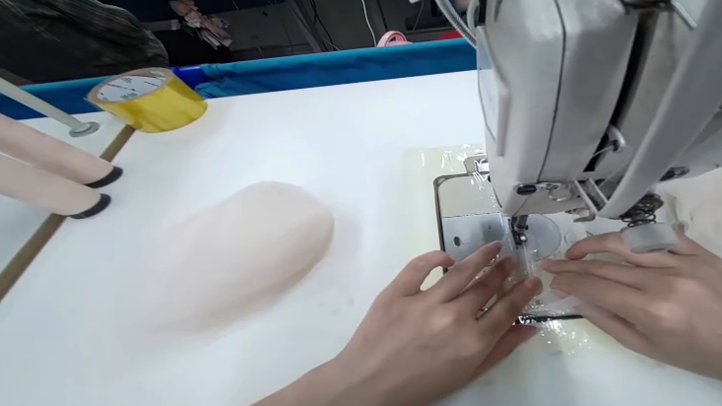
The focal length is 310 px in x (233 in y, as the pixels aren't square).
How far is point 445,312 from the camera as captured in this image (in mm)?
169

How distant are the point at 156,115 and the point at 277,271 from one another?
1.100ft

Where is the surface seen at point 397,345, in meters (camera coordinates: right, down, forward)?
(0.020, 0.102, 0.170)

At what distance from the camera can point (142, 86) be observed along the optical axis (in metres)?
0.515

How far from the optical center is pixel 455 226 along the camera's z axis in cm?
26.6

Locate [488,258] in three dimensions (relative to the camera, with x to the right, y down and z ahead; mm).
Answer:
(89, 52, 207)

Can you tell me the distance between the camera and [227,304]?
28.9cm

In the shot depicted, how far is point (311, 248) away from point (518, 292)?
0.173 m

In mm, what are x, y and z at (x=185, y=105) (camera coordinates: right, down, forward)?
(-207, -164, 488)

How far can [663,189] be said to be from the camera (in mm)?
201

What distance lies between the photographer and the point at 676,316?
0.367 feet

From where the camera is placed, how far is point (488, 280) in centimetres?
20.2

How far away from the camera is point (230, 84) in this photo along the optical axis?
0.621m

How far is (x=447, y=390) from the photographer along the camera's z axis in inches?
6.29
